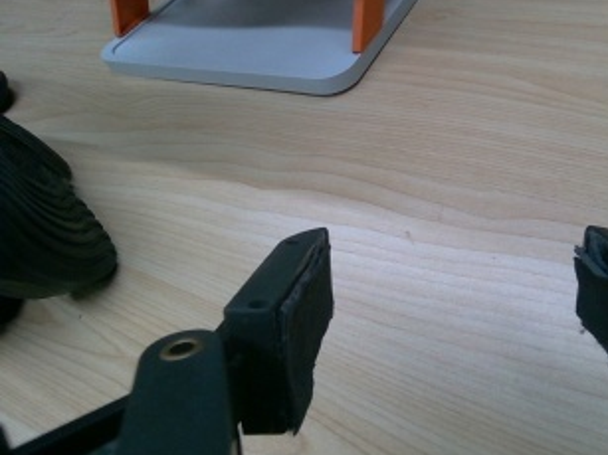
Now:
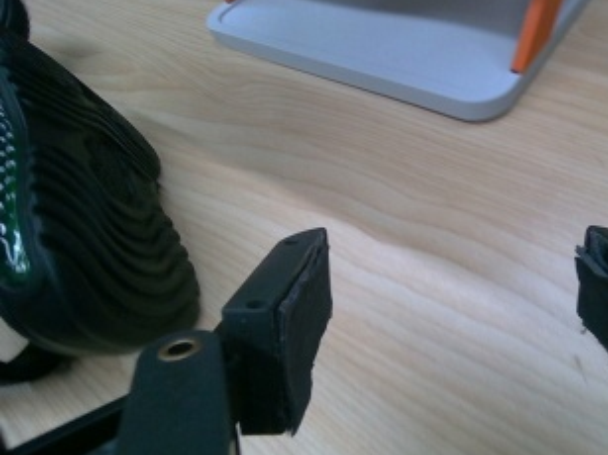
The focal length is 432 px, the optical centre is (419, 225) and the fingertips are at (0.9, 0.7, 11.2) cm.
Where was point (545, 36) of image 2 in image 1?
[378, 25]
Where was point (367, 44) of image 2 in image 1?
[240, 52]
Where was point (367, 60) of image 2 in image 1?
[241, 63]
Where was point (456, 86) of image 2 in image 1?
[311, 69]
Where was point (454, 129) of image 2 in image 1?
[316, 103]
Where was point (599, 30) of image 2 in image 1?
[424, 18]
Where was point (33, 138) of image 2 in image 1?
out of view
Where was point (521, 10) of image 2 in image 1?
[351, 7]
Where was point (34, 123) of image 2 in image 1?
out of view
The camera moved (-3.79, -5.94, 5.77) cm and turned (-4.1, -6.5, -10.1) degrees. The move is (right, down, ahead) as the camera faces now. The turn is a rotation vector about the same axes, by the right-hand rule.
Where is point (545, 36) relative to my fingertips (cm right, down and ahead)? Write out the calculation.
Same point in image 1: (378, 25)
Lens distortion: small
Corrected for the turn = (378, 25) rotated by (4.1, 6.5, 10.1) degrees = (466, -14)
Shift in x = 466 - 545 = -79 px
Pixels from centre = 466 - 419 = 47 px
Depth = (focal length * move right - pixels from centre * move ahead) / shift = (432 * (-3.79) - 47 * 5.77) / (-79) = (-1637.28 - 271.19) / (-79) = -1908.47 / (-79) = 24.2 cm
Right of the camera = (x - centre x) * depth / focal length = (545 - 419) * 24.2 / 432 = 7.1 cm
Down from the camera = (y - centre y) * depth / focal length = (36 - 225) * 24.2 / 432 = -10.6 cm
From the fingertips = (right, down, depth) - fingertips = (7.1, -10.6, 24.2) - (0.9, 0.7, 11.2) = (6.2, -11.3, 13.0) cm
Between the fingers? no
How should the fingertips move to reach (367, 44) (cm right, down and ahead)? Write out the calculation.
Same point in image 1: (240, 52)
Lens distortion: small
Corrected for the turn = (240, 52) rotated by (4.1, 6.5, 10.1) degrees = (325, -3)
Shift in y = -3 - 44 = -47 px
Pixels from centre = -3 - 225 = -228 px
Depth = (focal length * move down - pixels from centre * move ahead) / shift = (432 * (-5.94) - (-228) * 5.77) / (-47) = (-2566.08 - (-1315.56)) / (-47) = -1250.52 / (-47) = 26.6 cm
Right of the camera = (x - centre x) * depth / focal length = (367 - 419) * 26.6 / 432 = -3.2 cm
Down from the camera = (y - centre y) * depth / focal length = (44 - 225) * 26.6 / 432 = -11.1 cm
From the fingertips = (right, down, depth) - fingertips = (-3.2, -11.1, 26.6) - (0.9, 0.7, 11.2) = (-4.1, -11.8, 15.4) cm
Between the fingers? no
